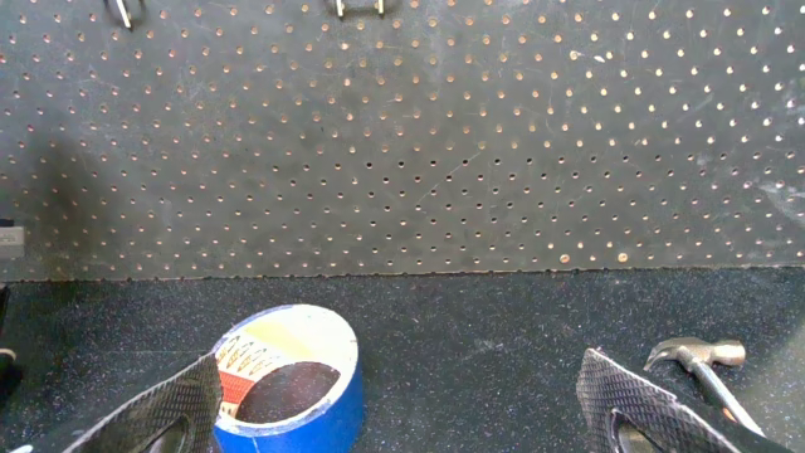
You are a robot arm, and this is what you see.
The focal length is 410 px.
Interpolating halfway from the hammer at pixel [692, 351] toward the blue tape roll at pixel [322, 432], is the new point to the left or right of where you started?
left
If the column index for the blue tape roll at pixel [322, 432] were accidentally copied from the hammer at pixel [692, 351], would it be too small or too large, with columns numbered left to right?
too large
